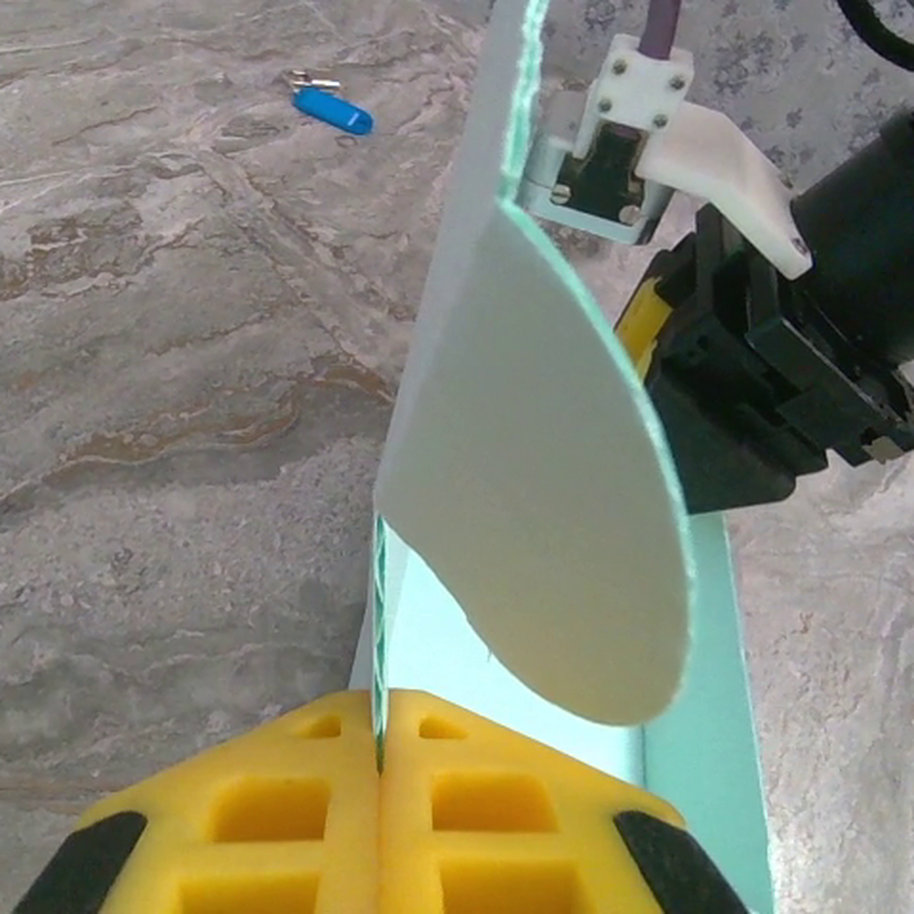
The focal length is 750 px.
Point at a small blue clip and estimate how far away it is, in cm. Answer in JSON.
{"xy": [324, 105], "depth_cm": 42.4}
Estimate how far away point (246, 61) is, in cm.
44.0
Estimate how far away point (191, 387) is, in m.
0.283
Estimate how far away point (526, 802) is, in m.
0.070
